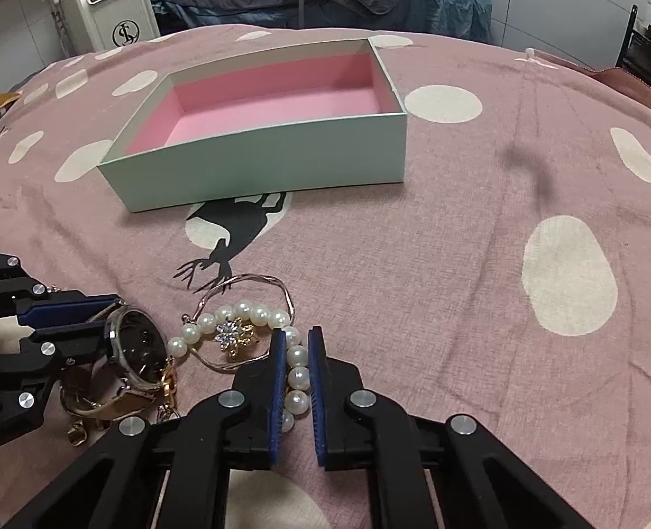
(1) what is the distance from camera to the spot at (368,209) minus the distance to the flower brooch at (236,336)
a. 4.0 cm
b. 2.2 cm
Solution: a
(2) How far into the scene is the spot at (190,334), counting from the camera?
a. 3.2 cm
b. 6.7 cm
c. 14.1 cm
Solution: c
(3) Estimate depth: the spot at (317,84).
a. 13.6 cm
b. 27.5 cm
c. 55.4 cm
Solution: b
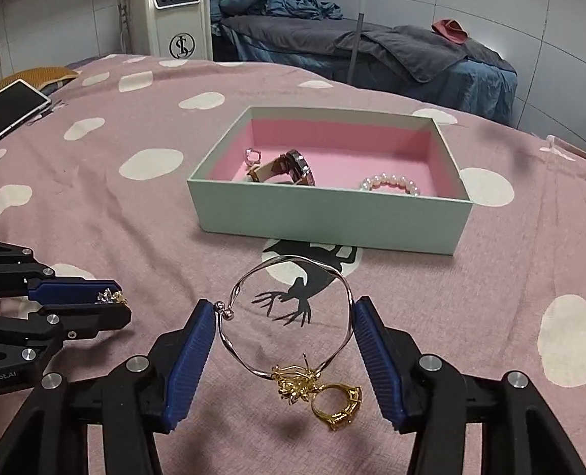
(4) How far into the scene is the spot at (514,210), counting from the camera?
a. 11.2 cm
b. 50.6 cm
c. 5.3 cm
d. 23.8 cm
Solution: d
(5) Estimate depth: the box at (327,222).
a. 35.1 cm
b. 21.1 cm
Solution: b
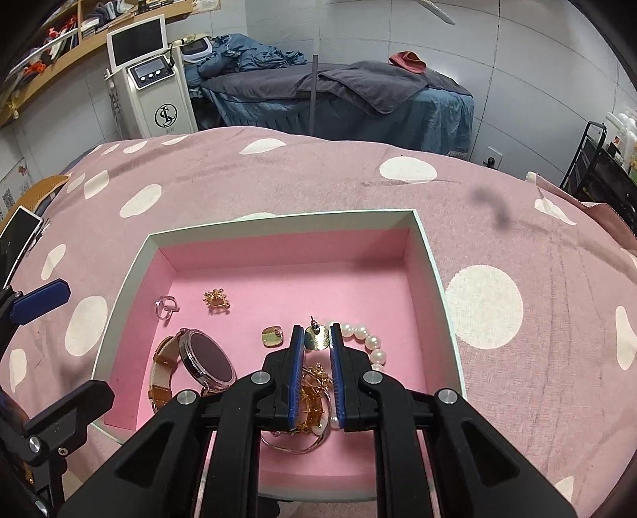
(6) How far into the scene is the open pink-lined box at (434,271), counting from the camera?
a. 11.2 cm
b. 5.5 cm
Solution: a
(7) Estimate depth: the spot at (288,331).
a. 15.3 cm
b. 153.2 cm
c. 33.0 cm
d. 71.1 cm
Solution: a
